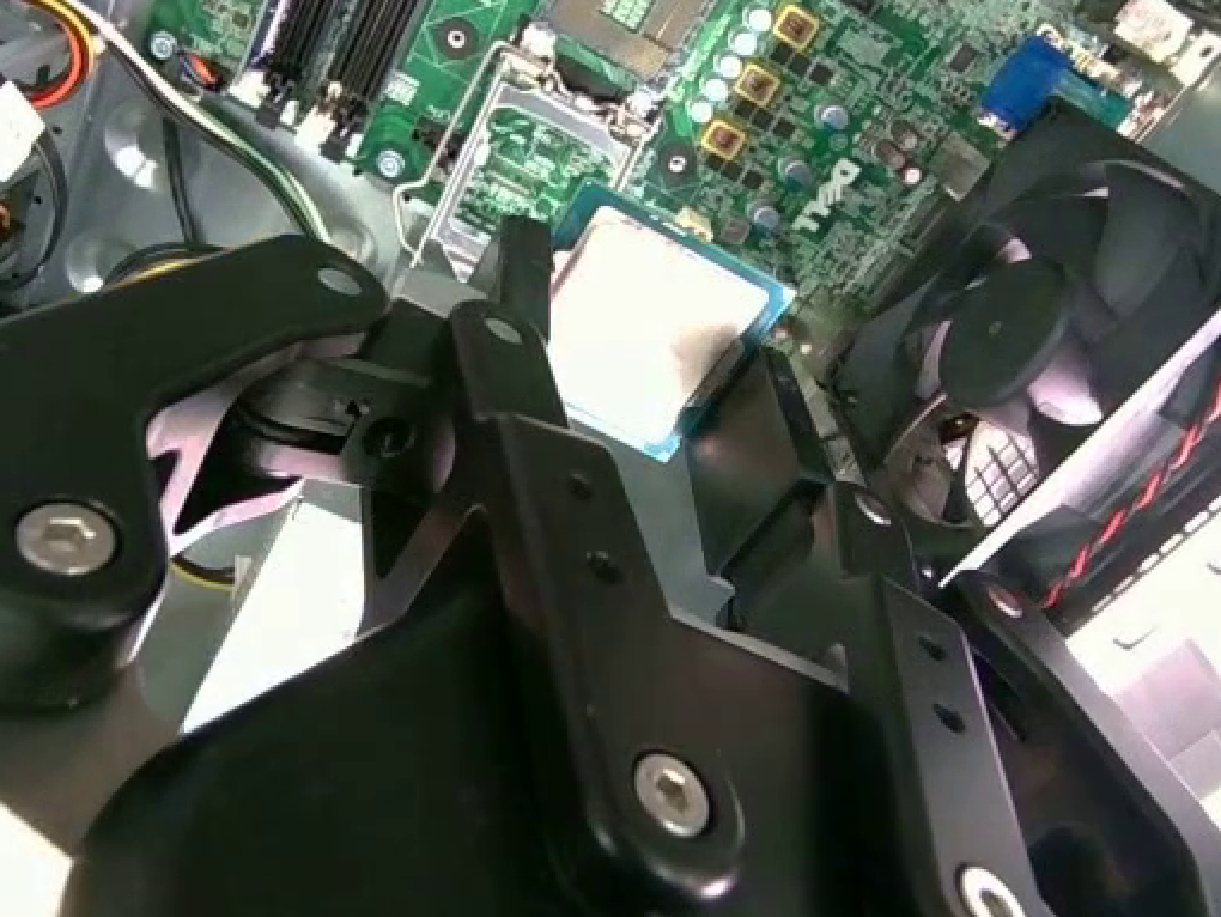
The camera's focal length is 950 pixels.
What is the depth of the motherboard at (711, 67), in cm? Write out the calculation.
Actual size ≈ 26.3 cm
Endpoints: (216, 67), (1169, 67)
Apparent size = 1169 - 216 = 953 px
Distance = focal length * actual size / apparent size = 950 * 26.3 / 953 = 26.2 cm
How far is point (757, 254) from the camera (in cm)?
30.7
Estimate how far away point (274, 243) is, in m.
0.107
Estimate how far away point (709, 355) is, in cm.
15.3
